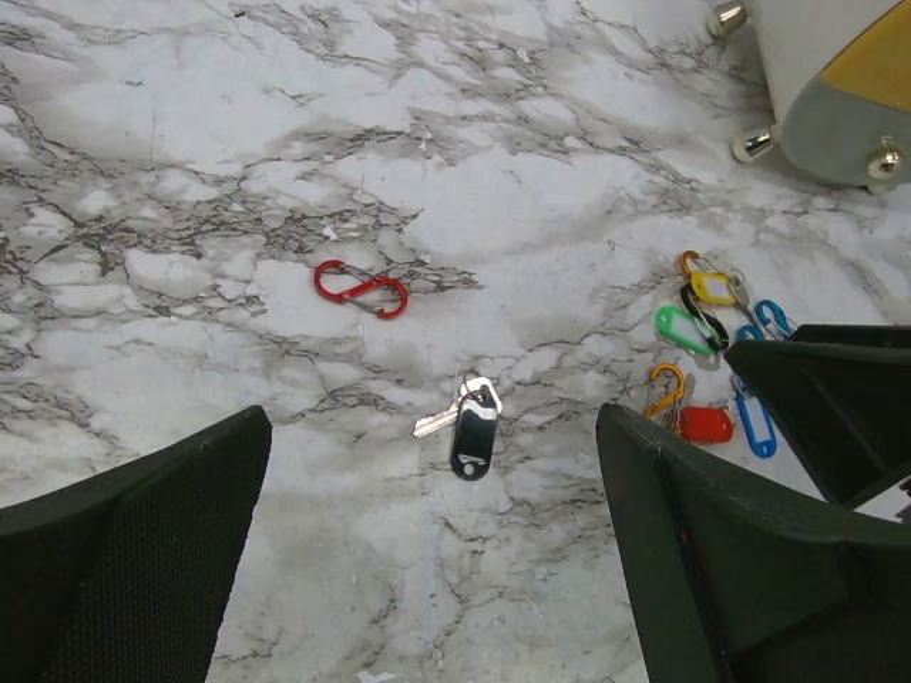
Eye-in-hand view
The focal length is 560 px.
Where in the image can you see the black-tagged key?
476,434
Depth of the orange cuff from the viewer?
I can't find the orange cuff in this picture.
